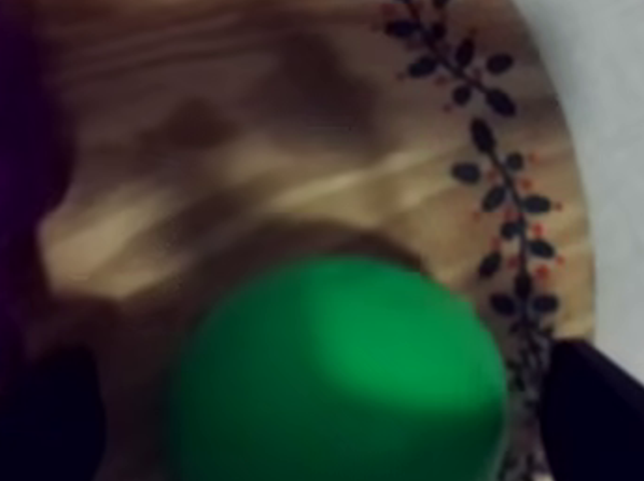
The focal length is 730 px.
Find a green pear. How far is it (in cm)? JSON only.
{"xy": [338, 407], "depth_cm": 11.2}
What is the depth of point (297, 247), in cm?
16.5
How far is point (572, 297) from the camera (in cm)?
17.3
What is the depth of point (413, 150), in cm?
16.9
